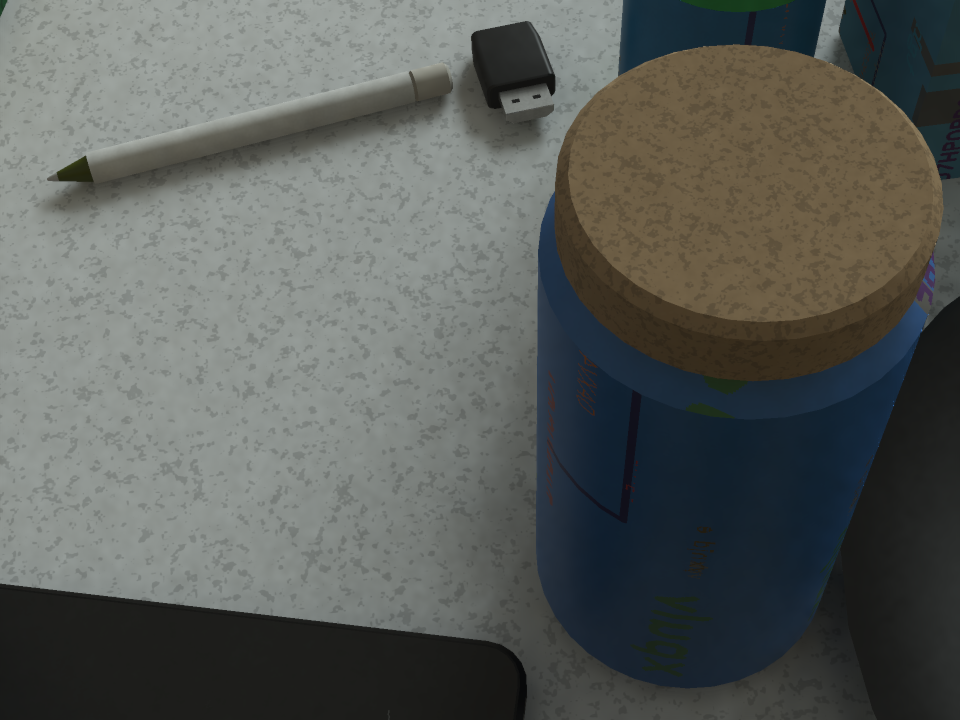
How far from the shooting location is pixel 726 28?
37.0 cm

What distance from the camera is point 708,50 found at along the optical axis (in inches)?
10.07

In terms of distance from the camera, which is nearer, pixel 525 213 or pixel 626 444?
pixel 626 444

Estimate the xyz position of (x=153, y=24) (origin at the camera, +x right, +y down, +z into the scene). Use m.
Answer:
(-0.099, -0.102, 0.460)

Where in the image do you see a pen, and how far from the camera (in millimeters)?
(258,125), 426 millimeters

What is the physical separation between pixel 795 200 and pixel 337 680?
0.16m

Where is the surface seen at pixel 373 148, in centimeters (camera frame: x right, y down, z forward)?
(-3.0, -6.0, 43.0)

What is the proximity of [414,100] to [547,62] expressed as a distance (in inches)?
1.56

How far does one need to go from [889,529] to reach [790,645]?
0.115ft

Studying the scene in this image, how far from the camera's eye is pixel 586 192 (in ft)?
0.79

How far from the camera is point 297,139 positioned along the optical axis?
0.43 metres

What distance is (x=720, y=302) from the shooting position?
22.7 centimetres

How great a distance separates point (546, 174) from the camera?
0.42 m

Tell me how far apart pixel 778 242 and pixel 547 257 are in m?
0.04

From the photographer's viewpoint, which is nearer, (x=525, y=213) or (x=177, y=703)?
(x=177, y=703)

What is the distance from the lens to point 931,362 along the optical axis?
0.36 metres

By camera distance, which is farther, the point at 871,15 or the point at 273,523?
the point at 871,15

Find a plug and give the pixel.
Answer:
[514, 71]

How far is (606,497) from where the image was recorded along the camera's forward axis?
276 mm
